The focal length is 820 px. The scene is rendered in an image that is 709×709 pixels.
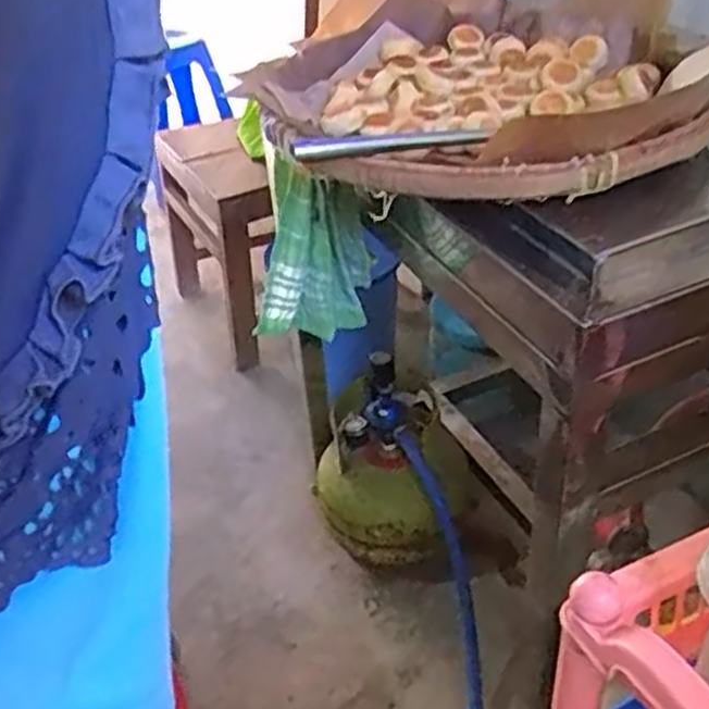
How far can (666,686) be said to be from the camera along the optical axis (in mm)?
330

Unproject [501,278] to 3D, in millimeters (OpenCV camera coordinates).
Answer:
(122, -63, 678)

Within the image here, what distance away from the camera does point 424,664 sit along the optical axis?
1217 millimetres

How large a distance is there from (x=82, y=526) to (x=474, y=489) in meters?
1.140

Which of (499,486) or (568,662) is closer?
(568,662)

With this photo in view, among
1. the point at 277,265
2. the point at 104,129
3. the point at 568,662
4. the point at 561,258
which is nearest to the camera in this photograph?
the point at 104,129

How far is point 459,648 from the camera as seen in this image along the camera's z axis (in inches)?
47.32

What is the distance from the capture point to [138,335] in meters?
0.294

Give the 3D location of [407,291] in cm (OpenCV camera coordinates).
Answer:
(12.2, -14.5, 189.5)

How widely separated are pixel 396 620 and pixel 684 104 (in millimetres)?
874

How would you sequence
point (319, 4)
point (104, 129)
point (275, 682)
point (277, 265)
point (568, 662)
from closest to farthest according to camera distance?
point (104, 129)
point (568, 662)
point (277, 265)
point (275, 682)
point (319, 4)

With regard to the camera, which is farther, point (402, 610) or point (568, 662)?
point (402, 610)

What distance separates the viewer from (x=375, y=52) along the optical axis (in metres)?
0.926

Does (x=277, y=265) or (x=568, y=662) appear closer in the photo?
(x=568, y=662)

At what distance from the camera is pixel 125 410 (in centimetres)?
30.1

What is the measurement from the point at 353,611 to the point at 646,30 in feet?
3.033

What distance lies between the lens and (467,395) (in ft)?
5.137

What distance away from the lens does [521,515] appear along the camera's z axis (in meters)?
1.307

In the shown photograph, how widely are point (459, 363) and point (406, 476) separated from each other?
37.8cm

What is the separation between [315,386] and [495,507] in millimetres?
360

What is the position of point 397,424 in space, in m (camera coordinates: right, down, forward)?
(0.066, 0.107, 1.254)

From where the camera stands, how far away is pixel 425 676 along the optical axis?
1206 mm

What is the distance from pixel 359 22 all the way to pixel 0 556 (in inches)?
30.35
